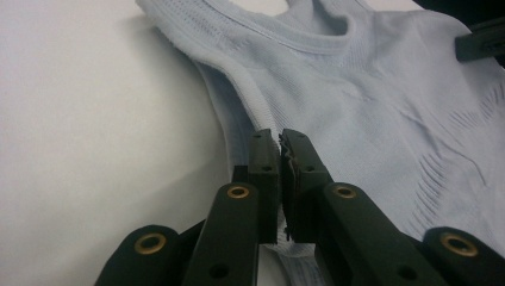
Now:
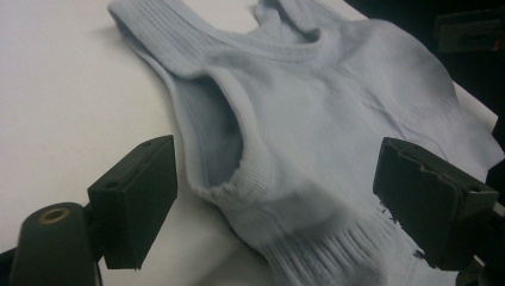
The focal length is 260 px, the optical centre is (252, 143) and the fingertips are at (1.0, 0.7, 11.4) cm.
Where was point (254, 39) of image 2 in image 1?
[281, 25]
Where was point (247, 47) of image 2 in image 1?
[271, 33]
